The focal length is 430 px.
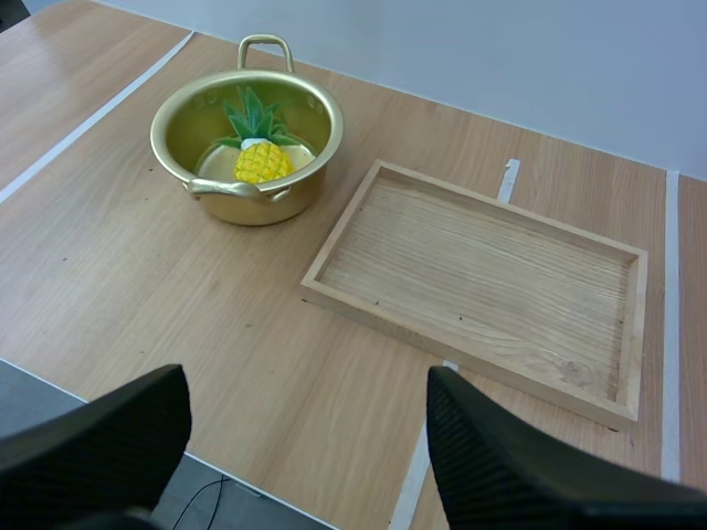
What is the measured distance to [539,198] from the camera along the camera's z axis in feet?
1.423

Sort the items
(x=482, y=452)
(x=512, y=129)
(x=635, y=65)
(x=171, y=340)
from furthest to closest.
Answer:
(x=512, y=129) → (x=635, y=65) → (x=171, y=340) → (x=482, y=452)

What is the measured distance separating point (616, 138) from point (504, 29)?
0.172m

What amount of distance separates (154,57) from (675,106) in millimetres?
591

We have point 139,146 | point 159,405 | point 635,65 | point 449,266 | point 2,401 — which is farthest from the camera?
point 2,401

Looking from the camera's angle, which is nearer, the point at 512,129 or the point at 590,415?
the point at 590,415

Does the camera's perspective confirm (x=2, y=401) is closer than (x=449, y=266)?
No

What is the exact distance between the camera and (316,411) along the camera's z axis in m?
0.310

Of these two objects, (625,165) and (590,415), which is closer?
(590,415)

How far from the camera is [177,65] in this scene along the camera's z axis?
20.91 inches

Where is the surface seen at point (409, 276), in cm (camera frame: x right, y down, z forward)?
(4.5, 0.6, 36.6)

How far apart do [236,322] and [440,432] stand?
271 millimetres

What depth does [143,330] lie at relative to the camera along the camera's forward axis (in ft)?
1.111

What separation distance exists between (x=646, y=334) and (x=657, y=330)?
1.2 cm

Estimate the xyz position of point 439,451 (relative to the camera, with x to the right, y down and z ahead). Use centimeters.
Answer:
(2.0, 4.4, 10.2)

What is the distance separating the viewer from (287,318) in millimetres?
350

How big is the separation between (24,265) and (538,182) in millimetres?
491

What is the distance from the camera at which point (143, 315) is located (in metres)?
0.346

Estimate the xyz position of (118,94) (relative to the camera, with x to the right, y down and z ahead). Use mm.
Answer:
(-278, -205, 496)

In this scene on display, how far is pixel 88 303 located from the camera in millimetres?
350

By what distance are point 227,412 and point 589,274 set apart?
0.321 m

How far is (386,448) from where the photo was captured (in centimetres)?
29.8

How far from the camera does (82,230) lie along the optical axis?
0.389 meters
